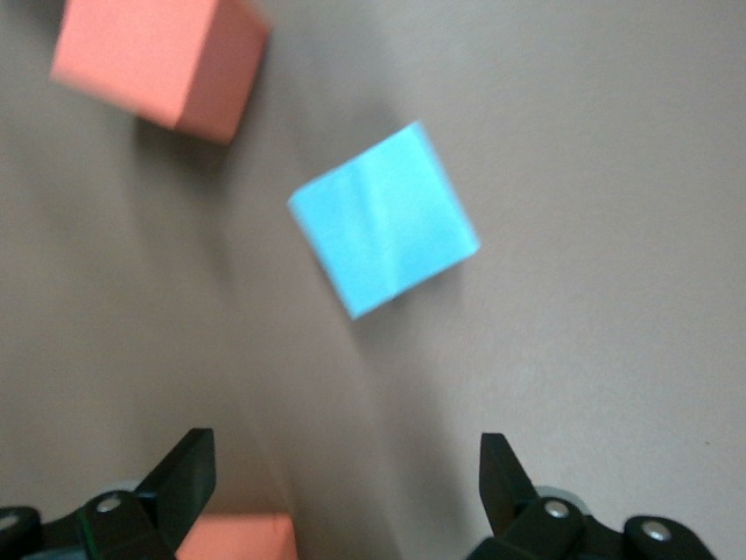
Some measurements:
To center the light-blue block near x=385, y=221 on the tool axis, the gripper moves 14mm to the right and 86mm up.
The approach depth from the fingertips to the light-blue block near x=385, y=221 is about 32mm.
